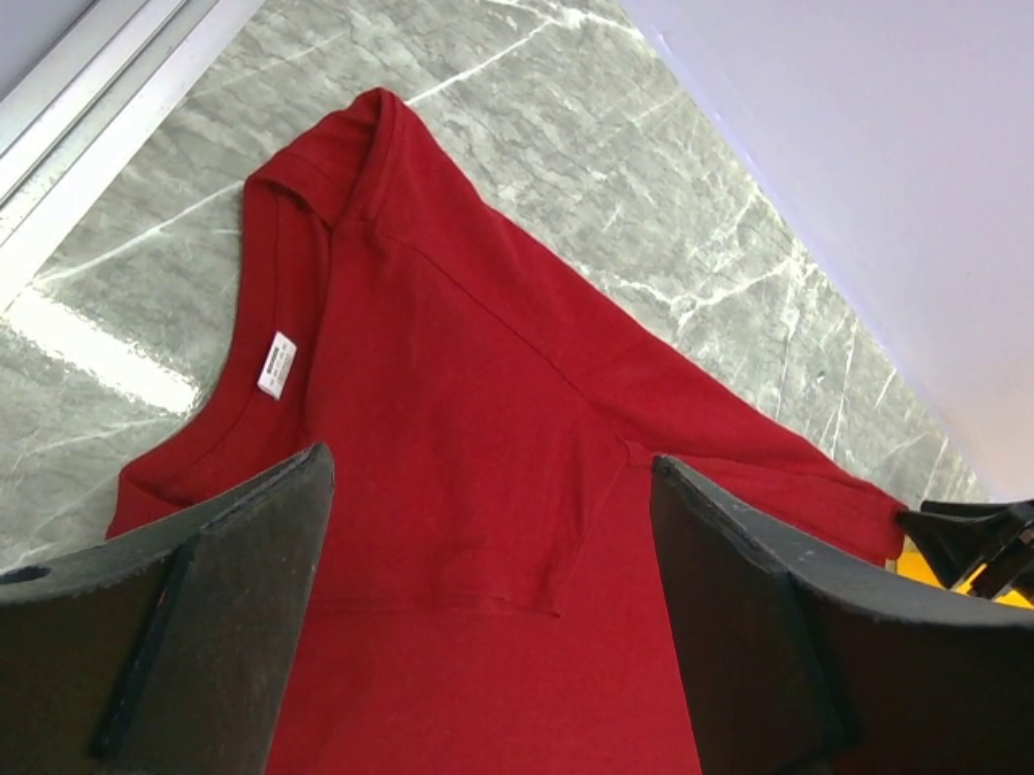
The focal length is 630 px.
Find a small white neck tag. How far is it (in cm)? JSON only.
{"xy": [281, 354], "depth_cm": 29.0}
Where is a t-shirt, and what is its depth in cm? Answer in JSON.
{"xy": [487, 633], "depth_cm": 35.4}
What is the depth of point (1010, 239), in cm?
48.4
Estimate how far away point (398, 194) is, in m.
0.313
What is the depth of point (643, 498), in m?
0.429
